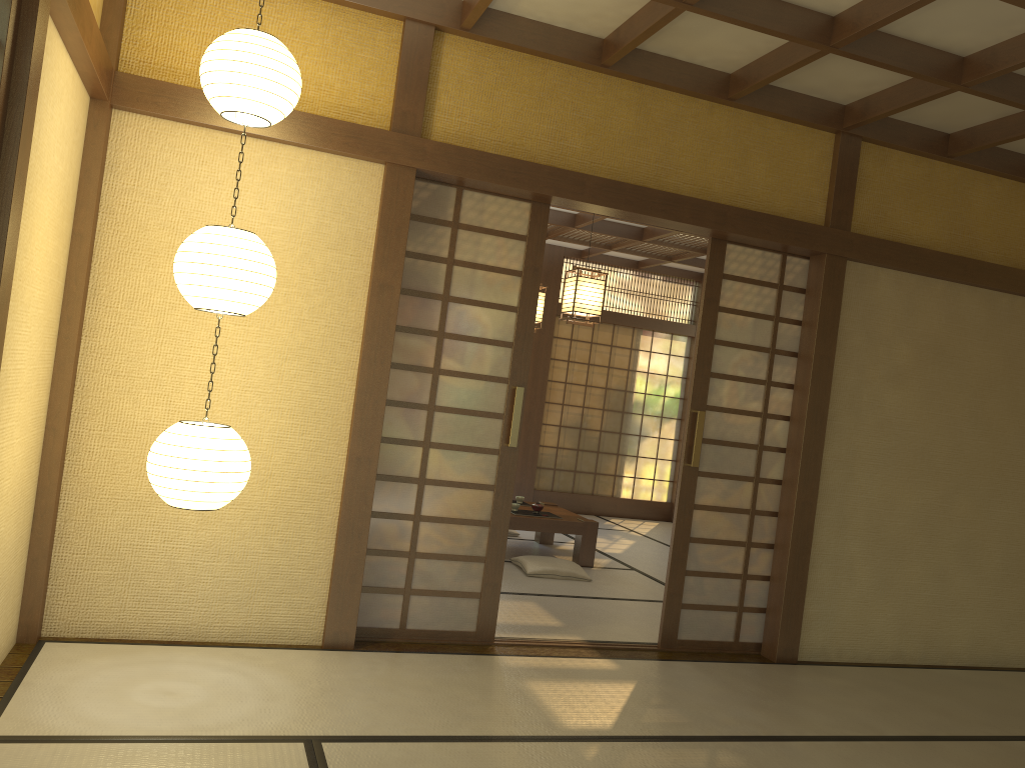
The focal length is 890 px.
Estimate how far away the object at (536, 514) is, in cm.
697.2
